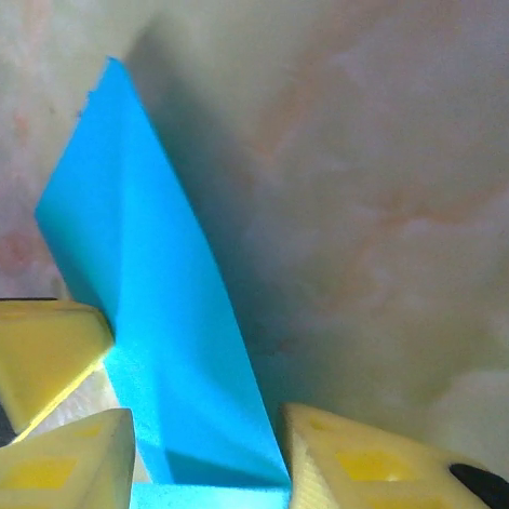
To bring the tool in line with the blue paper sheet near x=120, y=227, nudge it left.
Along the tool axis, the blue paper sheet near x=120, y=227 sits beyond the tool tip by 41 mm.
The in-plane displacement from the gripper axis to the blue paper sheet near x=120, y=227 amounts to 23 mm left and 31 mm up.
